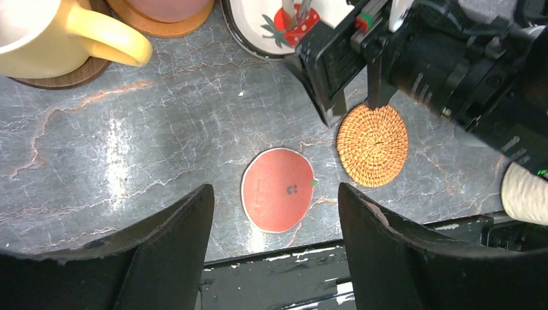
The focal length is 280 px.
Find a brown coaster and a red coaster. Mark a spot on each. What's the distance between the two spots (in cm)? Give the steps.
Brown coaster: pixel (371, 137), depth ≈ 31.8 cm
Red coaster: pixel (278, 182), depth ≈ 28.6 cm
Offset across the image ≈ 11.7 cm
Depth offset = 31.8 − 28.6 = 3.2 cm
Distance = √(offset across the image² + depth offset²) = √(11.7² + 3.2²) = 12.1 cm
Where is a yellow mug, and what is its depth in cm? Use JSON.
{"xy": [53, 32], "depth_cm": 12.7}
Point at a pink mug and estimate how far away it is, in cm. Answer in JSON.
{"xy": [158, 12], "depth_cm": 19.3}
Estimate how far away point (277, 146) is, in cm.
28.3
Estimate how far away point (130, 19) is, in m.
0.215
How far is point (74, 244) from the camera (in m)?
0.227
